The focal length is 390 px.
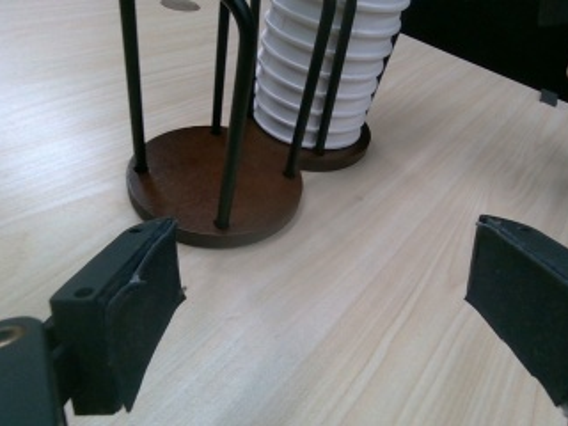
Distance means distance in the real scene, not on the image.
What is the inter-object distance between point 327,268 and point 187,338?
84 mm

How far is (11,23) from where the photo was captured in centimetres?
35.9

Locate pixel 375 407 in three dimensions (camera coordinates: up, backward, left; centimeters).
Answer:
(-8.3, -16.3, -3.9)

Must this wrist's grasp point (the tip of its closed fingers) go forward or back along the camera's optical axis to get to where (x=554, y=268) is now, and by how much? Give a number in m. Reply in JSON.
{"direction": "back", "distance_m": 0.043}

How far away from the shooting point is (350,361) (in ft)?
0.58

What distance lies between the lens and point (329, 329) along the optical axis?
187 millimetres

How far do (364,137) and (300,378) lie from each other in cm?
20.0

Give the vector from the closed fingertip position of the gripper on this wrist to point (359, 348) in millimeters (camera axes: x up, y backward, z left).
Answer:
(-58, -69, -24)

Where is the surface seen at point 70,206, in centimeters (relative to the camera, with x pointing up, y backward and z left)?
(0.3, -21.2, 11.8)

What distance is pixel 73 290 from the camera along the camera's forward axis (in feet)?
0.21

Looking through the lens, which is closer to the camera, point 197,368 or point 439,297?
point 197,368

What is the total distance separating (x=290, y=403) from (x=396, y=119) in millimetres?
282

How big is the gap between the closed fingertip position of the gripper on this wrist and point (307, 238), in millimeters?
116

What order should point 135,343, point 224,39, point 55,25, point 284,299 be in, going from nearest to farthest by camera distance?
point 135,343
point 284,299
point 224,39
point 55,25

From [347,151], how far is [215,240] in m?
0.13

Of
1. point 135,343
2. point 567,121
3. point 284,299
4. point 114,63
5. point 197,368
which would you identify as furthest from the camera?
point 567,121

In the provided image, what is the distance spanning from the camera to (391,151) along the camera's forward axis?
0.32 metres

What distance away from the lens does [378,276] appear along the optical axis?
0.22 m

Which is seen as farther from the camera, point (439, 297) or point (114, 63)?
point (114, 63)

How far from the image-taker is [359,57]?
0.761 ft

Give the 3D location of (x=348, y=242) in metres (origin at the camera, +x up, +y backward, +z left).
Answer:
(-0.018, -0.232, -0.039)

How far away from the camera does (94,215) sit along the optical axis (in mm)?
211

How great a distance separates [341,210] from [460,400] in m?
0.12

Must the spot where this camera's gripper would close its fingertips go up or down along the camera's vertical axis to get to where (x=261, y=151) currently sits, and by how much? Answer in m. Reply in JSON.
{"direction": "up", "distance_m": 0.048}

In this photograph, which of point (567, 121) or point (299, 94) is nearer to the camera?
point (299, 94)

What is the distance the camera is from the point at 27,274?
17.8cm

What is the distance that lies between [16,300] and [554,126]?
1.665 feet
